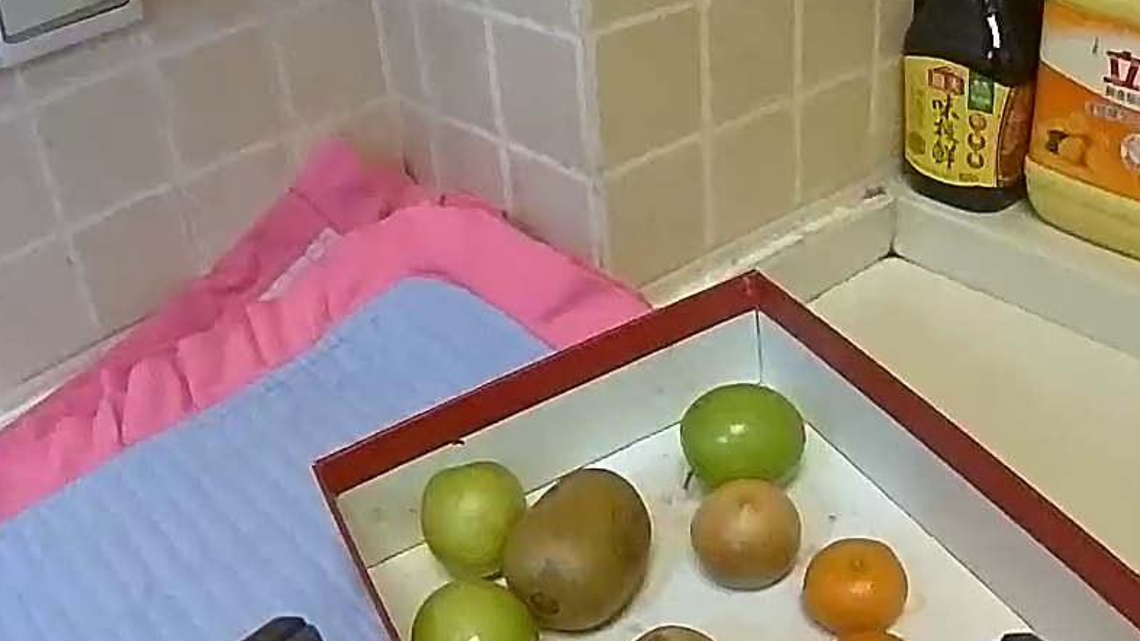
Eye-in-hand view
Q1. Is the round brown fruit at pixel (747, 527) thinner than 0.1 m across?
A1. Yes

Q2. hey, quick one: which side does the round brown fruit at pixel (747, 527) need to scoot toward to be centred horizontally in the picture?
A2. Left

